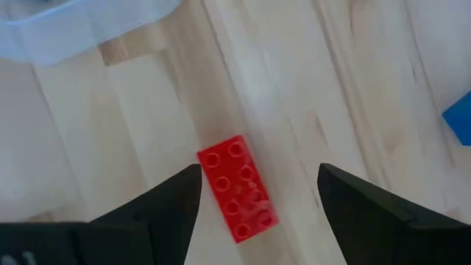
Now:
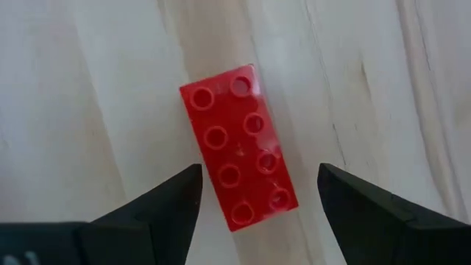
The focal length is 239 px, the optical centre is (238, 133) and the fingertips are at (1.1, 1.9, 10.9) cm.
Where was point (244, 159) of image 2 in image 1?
[240, 195]
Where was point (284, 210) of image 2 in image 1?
[270, 226]
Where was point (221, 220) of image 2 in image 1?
[228, 236]
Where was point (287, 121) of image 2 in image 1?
[269, 163]
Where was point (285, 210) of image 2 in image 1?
[271, 226]
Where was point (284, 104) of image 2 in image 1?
[266, 152]
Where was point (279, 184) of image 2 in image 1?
[264, 210]
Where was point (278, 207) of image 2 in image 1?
[265, 225]
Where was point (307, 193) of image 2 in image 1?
[285, 212]
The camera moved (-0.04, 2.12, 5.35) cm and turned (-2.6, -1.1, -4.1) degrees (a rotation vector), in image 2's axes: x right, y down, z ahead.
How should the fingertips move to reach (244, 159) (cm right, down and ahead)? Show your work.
In image 1: (240, 195)
Lens distortion: small
Without the rotation = (240, 195) rotated by (2.6, 1.1, 4.1) degrees = (241, 184)
Parallax in y = 184 - 159 = 25 px
Pixels from centre = 184 - 133 = 51 px
Depth = (focal length · move down - pixels from centre · move ahead) / parallax = (239 · 2.12 - 51 · 5.35) / 25 = (506.68 - 272.85) / 25 = 233.83 / 25 = 9.4 cm
Right of the camera = (x - centre x) · depth / focal length = (244 - 238) · 9.4 / 239 = 0.2 cm
Down from the camera = (y - centre y) · depth / focal length = (159 - 133) · 9.4 / 239 = 1.0 cm
From the fingertips = (right, down, depth) - fingertips = (0.2, 1.0, 9.4) - (1.1, 1.9, 10.9) = (-0.9, -0.9, -1.5) cm
Is that point where the fingertips would close? maybe
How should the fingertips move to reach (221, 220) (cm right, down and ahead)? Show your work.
In image 1: (228, 236)
Lens distortion: small
Without the rotation = (228, 236) rotated by (2.6, 1.1, 4.1) degrees = (226, 223)
Parallax in x = 226 - 221 = 5 px, too small to triangulate
Depth by eye ≈ 11.7 cm
Right of the camera = (x - centre x) · depth / focal length = (221 - 238) · 11.7 / 239 = -0.8 cm
Down from the camera = (y - centre y) · depth / focal length = (220 - 133) · 11.7 / 239 = 4.3 cm
From the fingertips = (right, down, depth) - fingertips = (-0.8, 4.3, 11.7) - (1.1, 1.9, 10.9) = (-1.9, 2.4, 0.8) cm
Is that point where the fingertips would close? no
